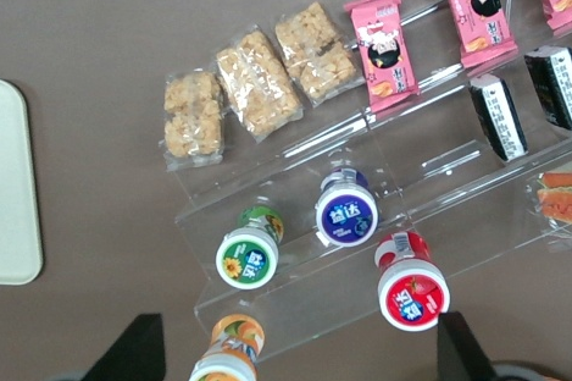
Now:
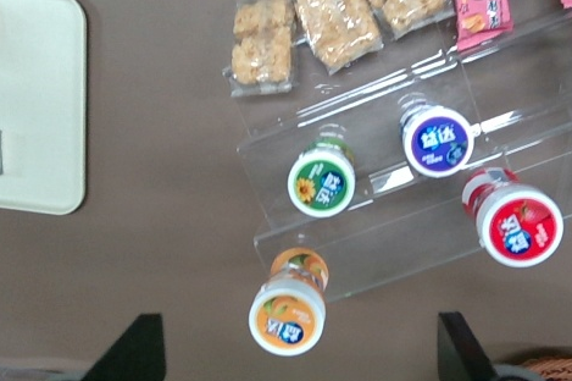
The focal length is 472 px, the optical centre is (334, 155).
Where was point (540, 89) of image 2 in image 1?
[456, 135]
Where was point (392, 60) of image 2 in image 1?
[316, 119]
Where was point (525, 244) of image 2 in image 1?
[418, 312]
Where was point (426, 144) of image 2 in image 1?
[335, 220]
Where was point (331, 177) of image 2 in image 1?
[254, 255]
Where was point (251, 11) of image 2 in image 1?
[180, 87]
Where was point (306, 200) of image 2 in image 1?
[234, 276]
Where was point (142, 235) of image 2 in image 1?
[101, 295]
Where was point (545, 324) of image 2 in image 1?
[481, 342]
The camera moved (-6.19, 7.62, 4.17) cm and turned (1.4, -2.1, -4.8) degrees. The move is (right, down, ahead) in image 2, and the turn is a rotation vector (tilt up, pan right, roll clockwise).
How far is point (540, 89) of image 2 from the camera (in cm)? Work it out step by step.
Same point in image 1: (456, 135)
Lens distortion: small
With the camera's turn undone = (456, 135) rotated by (-1.4, 2.1, 4.8) degrees = (475, 157)
Disparity in y = 157 - 89 = 68 px
Pixels from centre = 157 - 155 = 2 px
Depth = (focal length · move down - pixels from centre · move ahead) / disparity = (472 · 7.62 - 2 · 4.17) / 68 = (3596.64 - 8.34) / 68 = 3588.3 / 68 = 52.8 cm
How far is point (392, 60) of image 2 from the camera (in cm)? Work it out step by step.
Same point in image 1: (316, 119)
Lens distortion: small
With the camera's turn undone = (316, 119) rotated by (-1.4, 2.1, 4.8) degrees = (336, 130)
Disparity in y = 130 - 60 = 70 px
Pixels from centre = 130 - 155 = -25 px
Depth = (focal length · move down - pixels from centre · move ahead) / disparity = (472 · 7.62 - (-25) · 4.17) / 70 = (3596.64 - (-104.25)) / 70 = 3700.89 / 70 = 52.9 cm
